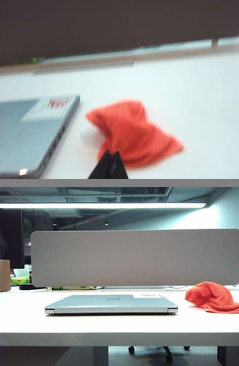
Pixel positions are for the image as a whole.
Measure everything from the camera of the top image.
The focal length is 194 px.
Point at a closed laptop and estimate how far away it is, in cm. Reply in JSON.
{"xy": [30, 135], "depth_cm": 35.0}
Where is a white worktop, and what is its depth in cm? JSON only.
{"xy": [214, 105], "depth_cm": 39.9}
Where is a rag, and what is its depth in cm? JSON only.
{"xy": [133, 135], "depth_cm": 29.1}
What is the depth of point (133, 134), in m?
0.29
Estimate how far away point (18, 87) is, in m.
0.62
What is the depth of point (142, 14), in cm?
72.3
